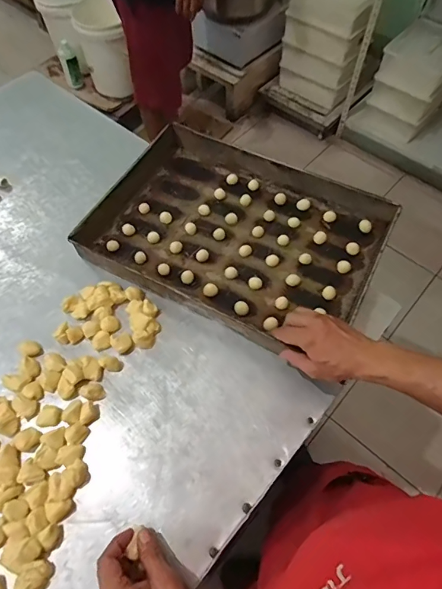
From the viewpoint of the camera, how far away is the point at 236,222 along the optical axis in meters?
0.81

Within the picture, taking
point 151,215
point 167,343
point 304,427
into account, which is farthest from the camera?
point 151,215

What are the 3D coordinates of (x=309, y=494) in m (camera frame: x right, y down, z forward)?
(0.139, 0.314, 0.650)

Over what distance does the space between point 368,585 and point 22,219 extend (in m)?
0.82

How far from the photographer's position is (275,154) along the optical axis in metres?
2.22

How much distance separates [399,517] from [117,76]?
7.527 ft

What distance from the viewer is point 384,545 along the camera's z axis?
1.023 ft

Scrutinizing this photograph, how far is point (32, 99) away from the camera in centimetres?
100.4

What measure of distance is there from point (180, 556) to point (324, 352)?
0.33 m

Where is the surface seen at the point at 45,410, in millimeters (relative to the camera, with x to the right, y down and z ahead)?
(-267, 177, 623)

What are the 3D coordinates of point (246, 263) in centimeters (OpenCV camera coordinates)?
(4.7, -5.9, 75.9)

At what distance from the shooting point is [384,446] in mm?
1525

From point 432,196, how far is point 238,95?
1.08 meters

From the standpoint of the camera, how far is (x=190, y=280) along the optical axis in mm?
738

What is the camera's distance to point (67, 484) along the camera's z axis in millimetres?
566

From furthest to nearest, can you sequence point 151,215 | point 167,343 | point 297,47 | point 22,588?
point 297,47, point 151,215, point 167,343, point 22,588

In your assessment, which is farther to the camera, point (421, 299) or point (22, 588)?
point (421, 299)

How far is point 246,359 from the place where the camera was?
678 mm

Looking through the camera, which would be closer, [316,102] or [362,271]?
[362,271]

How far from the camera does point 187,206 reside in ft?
2.74

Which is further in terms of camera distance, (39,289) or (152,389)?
(39,289)

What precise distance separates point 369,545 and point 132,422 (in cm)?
38.5

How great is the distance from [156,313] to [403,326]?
4.279ft
